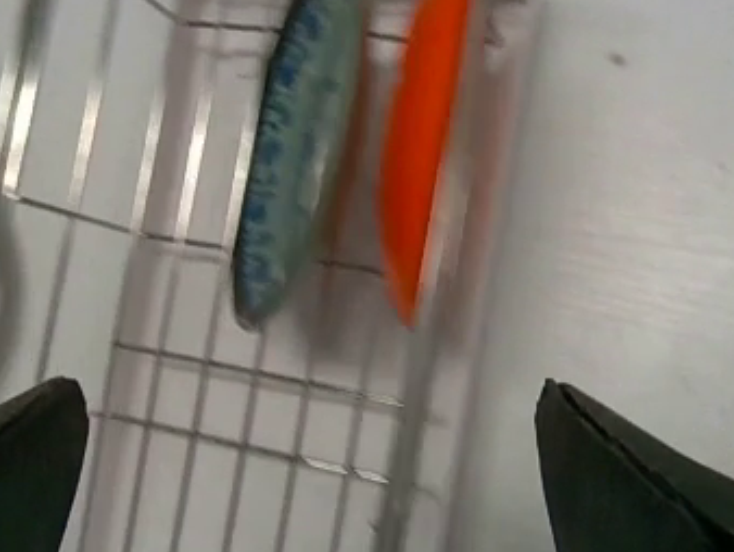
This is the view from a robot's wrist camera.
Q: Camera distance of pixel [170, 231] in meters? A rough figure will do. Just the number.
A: 0.46
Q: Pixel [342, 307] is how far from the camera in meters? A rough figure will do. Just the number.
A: 0.42
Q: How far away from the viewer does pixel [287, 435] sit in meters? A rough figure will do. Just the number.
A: 0.42
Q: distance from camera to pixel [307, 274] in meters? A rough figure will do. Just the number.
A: 0.42
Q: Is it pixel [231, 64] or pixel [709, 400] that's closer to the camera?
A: pixel [709, 400]
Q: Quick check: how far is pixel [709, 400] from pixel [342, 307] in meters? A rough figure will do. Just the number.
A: 0.17
